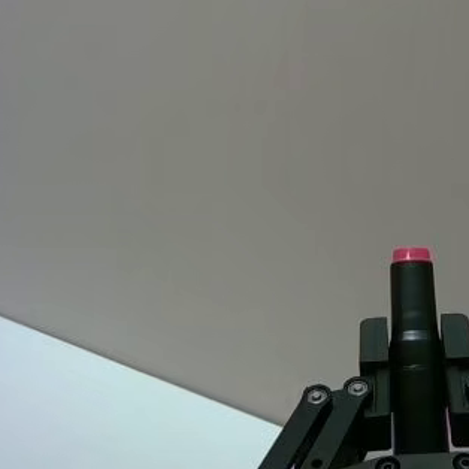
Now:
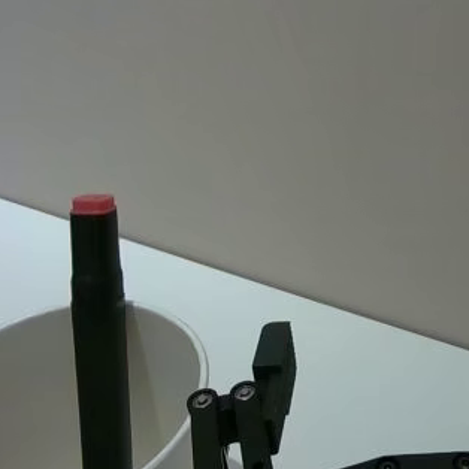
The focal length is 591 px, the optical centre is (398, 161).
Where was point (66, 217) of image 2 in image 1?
[216, 401]
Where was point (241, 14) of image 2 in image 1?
out of view
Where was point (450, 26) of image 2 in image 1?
out of view
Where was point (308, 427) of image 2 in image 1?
out of view
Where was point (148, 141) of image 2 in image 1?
[335, 321]
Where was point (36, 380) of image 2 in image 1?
out of view
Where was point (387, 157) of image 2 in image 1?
out of view
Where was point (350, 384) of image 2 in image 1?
out of view
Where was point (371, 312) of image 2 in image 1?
out of view
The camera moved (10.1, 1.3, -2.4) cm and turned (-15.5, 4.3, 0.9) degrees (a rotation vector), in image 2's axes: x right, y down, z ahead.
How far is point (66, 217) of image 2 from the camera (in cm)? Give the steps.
Same point in image 1: (216, 401)
Lens distortion: small
Without the rotation = (216, 401) rotated by (15.5, -4.3, -0.9) degrees = (183, 236)
Shift in x = 183 - 66 = 117 px
Pixels from centre = 183 - 398 = -215 px
Depth = (focal length × move right - pixels from centre × move ahead) / shift = (591 × 10.1 - (-215) × (-2.4)) / 117 = (5969.1 - 516) / 117 = 5453.1 / 117 = 46.6 cm
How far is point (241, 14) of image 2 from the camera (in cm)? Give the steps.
Same point in image 1: out of view, so can't triangulate
Depth ≈ 31.7 cm
